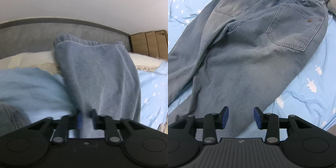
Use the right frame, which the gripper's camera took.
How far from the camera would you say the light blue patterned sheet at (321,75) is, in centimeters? 26.8 centimeters.
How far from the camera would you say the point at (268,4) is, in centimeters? 28.7 centimeters.
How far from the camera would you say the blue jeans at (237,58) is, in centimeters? 29.5 centimeters.
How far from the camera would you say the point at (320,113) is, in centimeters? 25.7 centimeters.
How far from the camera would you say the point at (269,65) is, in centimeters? 28.0 centimeters.
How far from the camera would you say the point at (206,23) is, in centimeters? 33.2 centimeters.
